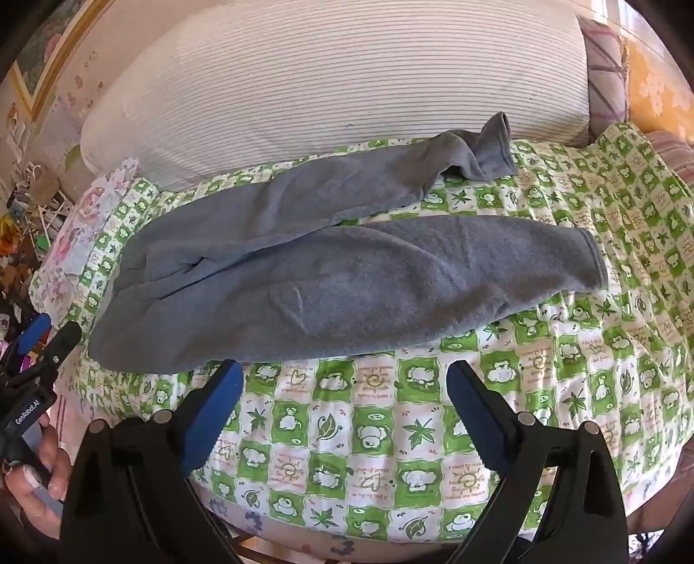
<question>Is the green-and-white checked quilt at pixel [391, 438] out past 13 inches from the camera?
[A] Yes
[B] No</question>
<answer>[B]</answer>
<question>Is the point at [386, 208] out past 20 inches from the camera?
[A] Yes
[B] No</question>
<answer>[B]</answer>
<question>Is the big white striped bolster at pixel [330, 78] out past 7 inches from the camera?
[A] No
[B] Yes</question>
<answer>[B]</answer>
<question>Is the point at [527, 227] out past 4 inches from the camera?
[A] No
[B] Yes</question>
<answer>[B]</answer>
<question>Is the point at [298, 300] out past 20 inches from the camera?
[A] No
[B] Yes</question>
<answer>[A]</answer>
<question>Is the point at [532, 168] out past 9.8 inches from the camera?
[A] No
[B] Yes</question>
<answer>[B]</answer>
